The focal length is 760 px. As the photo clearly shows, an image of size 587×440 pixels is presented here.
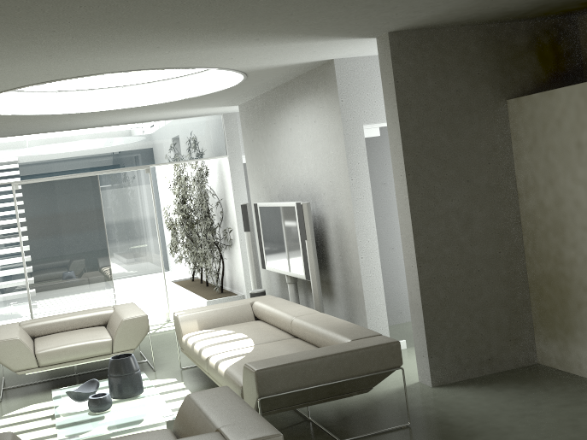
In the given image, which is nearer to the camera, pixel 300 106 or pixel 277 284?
pixel 300 106

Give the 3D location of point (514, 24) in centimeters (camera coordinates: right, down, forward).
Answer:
(173, -154, 605)

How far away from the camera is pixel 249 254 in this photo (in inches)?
360

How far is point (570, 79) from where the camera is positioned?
20.4 ft

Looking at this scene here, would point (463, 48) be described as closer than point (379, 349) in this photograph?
No

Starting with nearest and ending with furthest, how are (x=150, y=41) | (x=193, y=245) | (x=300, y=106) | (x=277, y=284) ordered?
1. (x=150, y=41)
2. (x=300, y=106)
3. (x=277, y=284)
4. (x=193, y=245)

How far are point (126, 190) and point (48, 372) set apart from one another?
2870mm

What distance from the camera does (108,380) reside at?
5.82m

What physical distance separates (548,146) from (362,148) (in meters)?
1.67

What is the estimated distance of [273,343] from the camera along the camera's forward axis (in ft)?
20.0

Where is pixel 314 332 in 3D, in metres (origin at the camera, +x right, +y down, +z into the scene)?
(0.15, 0.85, 5.75)

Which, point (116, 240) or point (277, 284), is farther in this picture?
point (116, 240)

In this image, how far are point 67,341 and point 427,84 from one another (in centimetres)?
415

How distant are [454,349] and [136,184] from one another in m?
5.47

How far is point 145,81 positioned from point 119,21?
406cm

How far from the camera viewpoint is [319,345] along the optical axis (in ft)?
18.6

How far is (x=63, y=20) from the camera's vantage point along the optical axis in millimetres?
3878

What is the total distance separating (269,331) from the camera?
656 centimetres

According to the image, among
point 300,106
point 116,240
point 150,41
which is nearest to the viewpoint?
point 150,41

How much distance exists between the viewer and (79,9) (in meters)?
3.72

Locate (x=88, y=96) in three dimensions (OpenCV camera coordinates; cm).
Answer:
(-220, -133, 800)

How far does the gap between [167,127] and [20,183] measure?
2067 millimetres

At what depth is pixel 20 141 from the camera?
31.2 feet
